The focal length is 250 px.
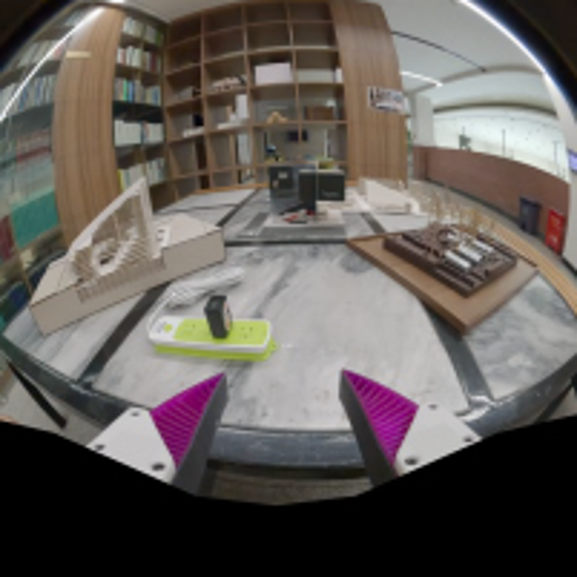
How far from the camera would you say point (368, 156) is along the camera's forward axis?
2.44m

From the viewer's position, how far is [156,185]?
8.084 ft

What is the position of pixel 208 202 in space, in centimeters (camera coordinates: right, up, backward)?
(-49.4, 53.1, -143.4)

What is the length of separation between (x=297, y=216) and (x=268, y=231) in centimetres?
14.8

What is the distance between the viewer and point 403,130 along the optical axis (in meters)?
2.24

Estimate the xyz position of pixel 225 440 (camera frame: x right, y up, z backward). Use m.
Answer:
(-0.068, -0.172, -0.237)

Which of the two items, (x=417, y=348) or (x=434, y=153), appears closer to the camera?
(x=417, y=348)

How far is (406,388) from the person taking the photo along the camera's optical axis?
28.2 cm

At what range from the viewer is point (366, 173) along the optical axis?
2536 mm

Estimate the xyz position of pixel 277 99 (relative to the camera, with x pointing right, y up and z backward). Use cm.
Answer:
(-11.9, 251.5, -264.1)

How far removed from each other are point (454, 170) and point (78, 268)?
7.20 m

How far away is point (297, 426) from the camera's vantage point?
0.26 m

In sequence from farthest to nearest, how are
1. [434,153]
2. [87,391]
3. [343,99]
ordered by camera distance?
[434,153]
[343,99]
[87,391]

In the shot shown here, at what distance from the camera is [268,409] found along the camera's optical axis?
10.93 inches

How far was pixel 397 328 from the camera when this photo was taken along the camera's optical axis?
38.7 cm

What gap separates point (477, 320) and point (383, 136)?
272.6 cm

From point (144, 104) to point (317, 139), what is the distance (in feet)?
16.31

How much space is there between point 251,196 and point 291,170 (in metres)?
0.62

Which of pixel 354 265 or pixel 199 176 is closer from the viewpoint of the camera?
pixel 354 265

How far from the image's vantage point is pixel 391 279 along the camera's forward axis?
0.52 m

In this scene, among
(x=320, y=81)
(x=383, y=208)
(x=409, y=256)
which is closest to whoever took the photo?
(x=409, y=256)

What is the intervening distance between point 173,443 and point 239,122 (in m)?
3.08

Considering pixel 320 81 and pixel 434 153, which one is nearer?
pixel 320 81
